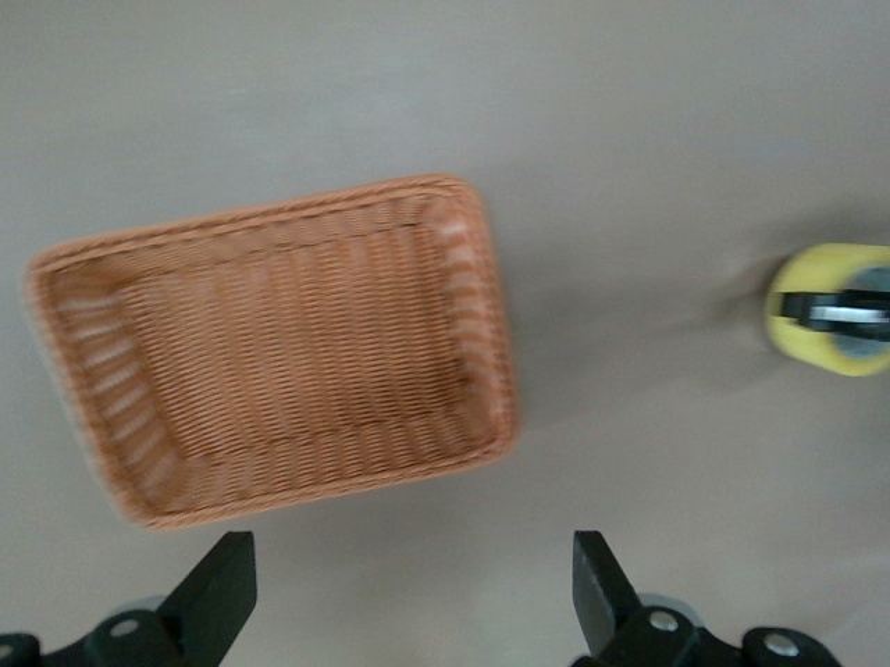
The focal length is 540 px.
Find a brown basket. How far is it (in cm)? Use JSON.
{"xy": [298, 350], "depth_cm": 47.9}
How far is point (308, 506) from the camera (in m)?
0.524
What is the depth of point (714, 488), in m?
0.562
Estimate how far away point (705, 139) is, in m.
0.473
